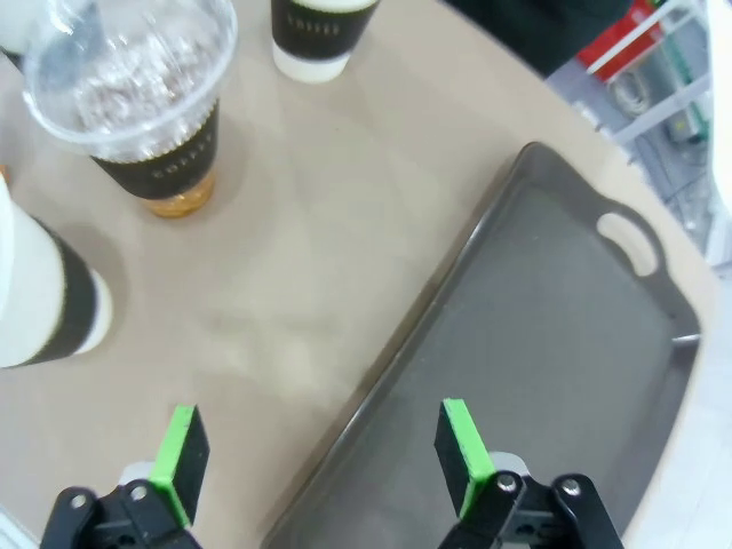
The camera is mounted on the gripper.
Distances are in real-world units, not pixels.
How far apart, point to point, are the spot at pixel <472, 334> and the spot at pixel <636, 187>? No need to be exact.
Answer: 8 inches
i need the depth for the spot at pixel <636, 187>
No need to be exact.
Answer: 11 inches
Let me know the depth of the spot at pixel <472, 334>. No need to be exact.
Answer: 11 inches
